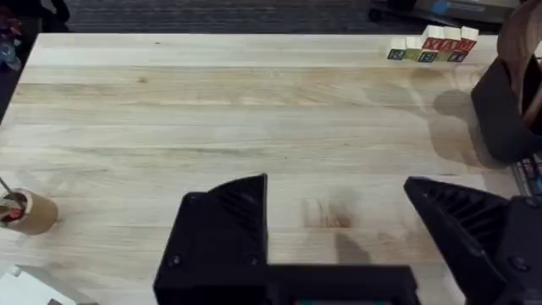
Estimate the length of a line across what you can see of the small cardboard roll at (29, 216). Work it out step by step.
True size ≈ 6.1 cm
Edges: (24, 233), (37, 195)
Apparent size = √((37 − 24)² + (233 − 195)²) = 40 px
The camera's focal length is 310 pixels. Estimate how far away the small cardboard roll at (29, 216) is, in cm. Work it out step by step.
Depth = focal length × true size / apparent size = 310 × 6.1 / 40 = 47.3 cm
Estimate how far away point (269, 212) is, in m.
0.499
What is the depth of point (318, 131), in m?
0.563
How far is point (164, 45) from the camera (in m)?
0.664
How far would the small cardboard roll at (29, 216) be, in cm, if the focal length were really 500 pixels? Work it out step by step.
Depth = focal length × true size / apparent size = 500 × 6.1 / 40 = 76.2 cm
